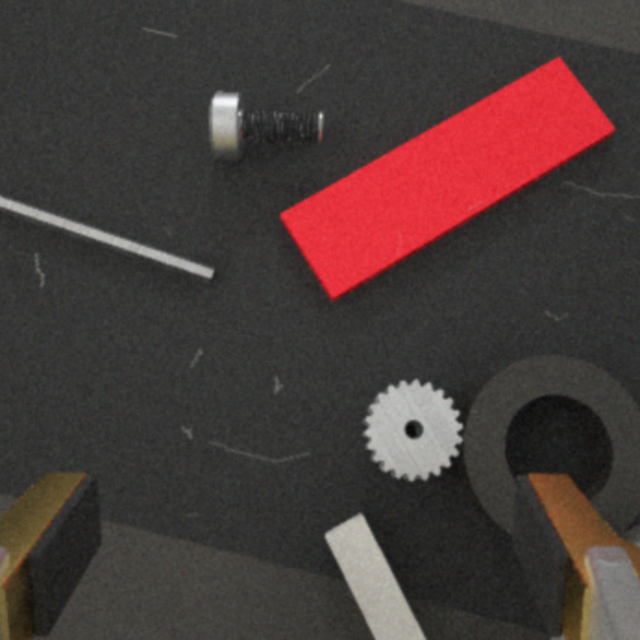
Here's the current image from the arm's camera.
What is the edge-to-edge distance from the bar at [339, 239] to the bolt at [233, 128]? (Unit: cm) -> 1.4 centimetres.
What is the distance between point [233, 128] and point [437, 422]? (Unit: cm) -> 11.3 centimetres.
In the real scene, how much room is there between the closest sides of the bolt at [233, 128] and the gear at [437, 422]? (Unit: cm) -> 8.4 centimetres.
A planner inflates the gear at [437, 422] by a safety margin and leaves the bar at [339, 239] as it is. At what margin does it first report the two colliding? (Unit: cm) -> 3.4 centimetres.
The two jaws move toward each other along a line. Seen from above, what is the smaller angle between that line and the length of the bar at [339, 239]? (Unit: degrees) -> 32 degrees.
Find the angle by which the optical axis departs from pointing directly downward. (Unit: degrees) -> 11 degrees.
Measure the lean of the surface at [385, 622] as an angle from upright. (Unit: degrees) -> 90 degrees.
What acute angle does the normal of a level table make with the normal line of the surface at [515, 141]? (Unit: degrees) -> 0 degrees.
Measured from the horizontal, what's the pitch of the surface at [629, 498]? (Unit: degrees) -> 0 degrees.
